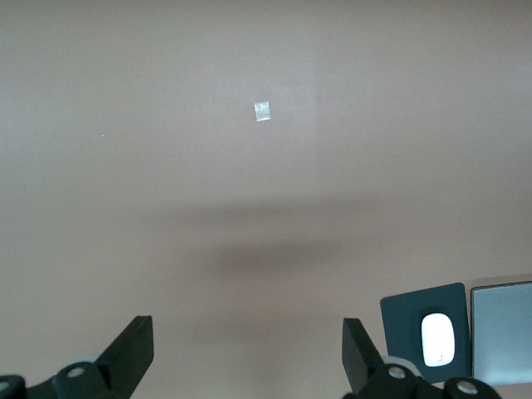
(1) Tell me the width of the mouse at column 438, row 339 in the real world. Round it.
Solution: 6 centimeters
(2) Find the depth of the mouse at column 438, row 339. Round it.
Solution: 61 centimeters
